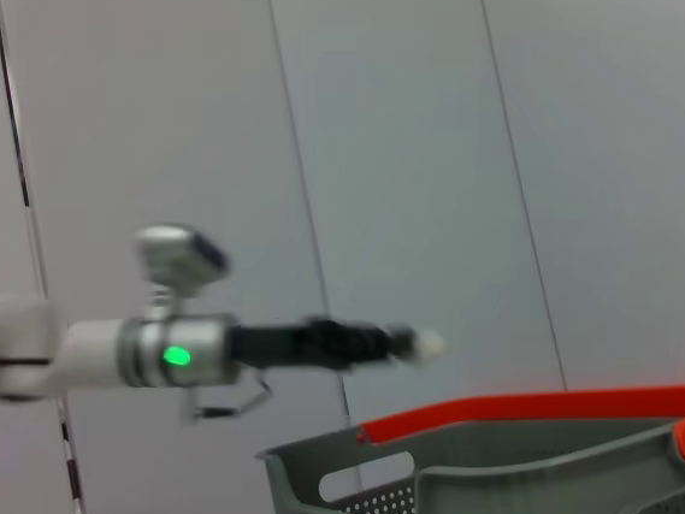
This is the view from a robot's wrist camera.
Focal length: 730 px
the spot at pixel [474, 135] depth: 0.775 m
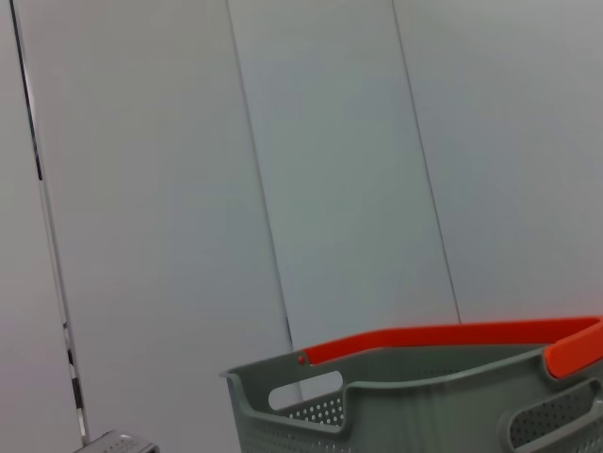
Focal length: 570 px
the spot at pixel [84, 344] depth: 0.834 m
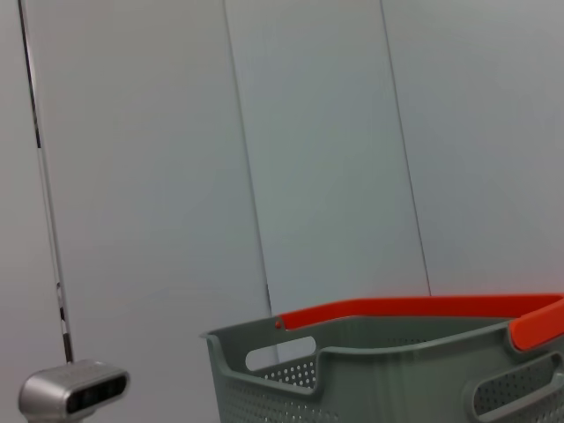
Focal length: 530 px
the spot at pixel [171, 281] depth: 0.910 m
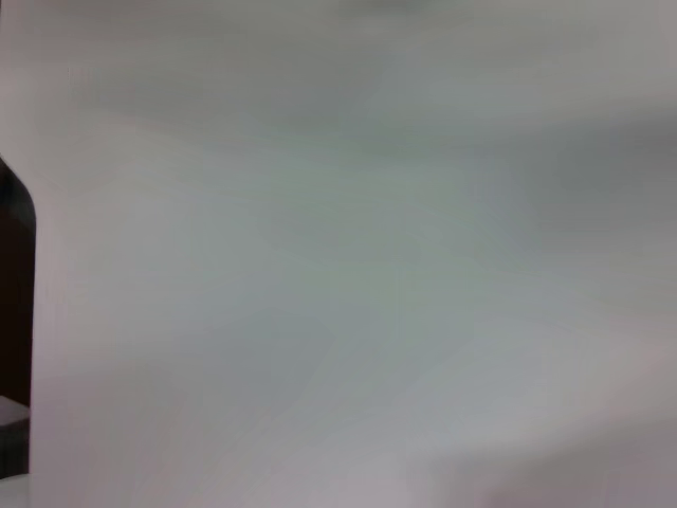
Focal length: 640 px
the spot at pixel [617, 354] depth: 0.229 m
